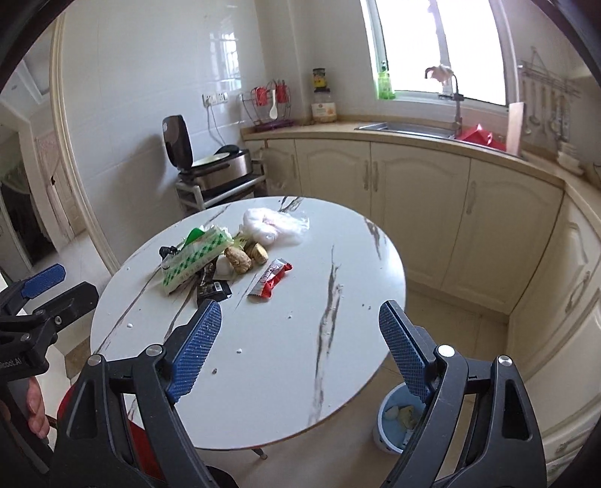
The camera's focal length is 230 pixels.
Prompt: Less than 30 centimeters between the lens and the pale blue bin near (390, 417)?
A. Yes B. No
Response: B

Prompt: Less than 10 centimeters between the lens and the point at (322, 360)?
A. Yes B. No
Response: B

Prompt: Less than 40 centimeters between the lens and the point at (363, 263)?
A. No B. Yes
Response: B

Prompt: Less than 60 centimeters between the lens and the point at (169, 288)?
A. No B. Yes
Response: B

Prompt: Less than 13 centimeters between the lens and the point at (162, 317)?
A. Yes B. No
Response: B

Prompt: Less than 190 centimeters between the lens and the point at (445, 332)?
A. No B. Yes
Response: B

